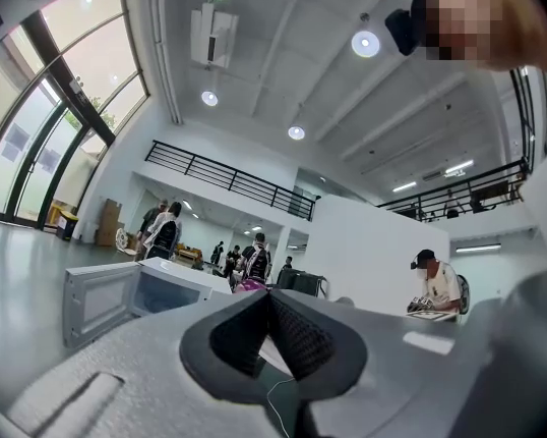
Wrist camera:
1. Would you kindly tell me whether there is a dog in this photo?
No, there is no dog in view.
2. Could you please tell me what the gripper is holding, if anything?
Nothing that can be seen
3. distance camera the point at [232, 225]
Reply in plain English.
Maybe 6.14 m.
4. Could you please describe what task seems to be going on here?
The gripper seems to be positioned over a light-coloured work surface, but the exact task isn't clear.
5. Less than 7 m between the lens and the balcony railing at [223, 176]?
Yep
